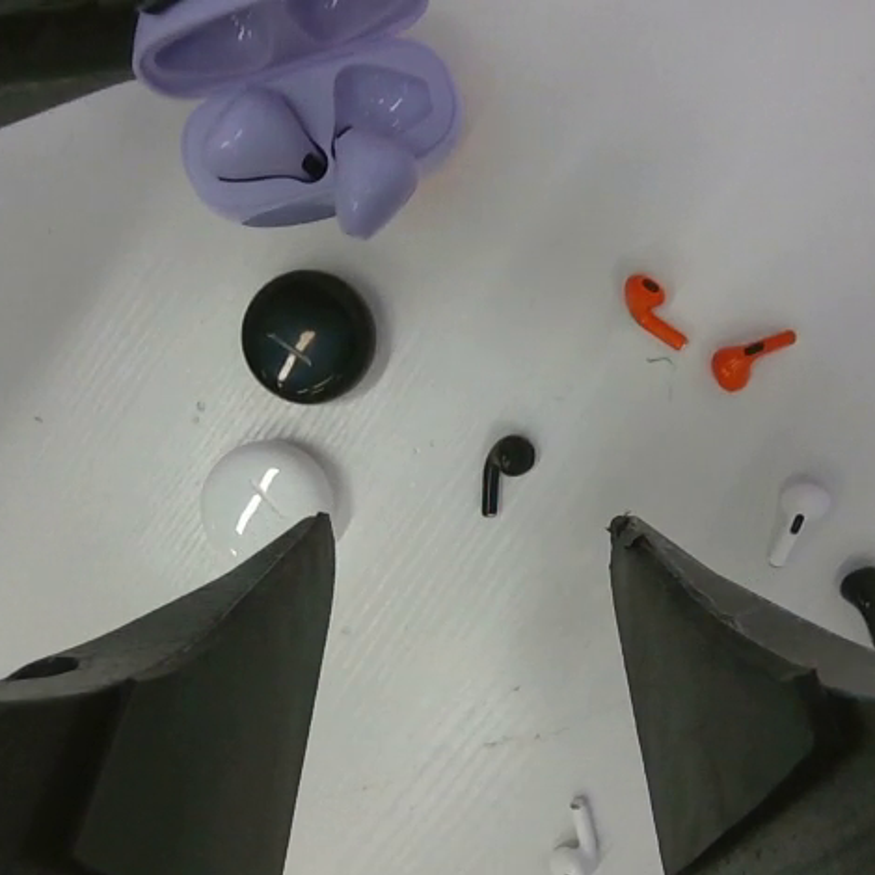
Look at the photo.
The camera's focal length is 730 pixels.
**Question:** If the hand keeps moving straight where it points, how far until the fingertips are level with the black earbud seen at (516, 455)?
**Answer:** approx. 3.4 inches

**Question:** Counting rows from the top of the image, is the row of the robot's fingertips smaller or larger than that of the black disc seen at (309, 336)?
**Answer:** larger

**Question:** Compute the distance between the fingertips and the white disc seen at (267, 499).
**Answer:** approx. 5.4 inches

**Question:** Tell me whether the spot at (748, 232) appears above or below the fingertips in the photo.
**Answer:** above

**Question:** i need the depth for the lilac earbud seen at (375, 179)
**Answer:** approx. 4.6 inches

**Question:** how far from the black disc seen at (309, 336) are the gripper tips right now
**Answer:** approx. 5.4 inches

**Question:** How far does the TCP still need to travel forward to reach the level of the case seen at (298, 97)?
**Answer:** approx. 1.5 inches

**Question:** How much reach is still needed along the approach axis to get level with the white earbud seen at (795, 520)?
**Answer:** approx. 2.4 inches

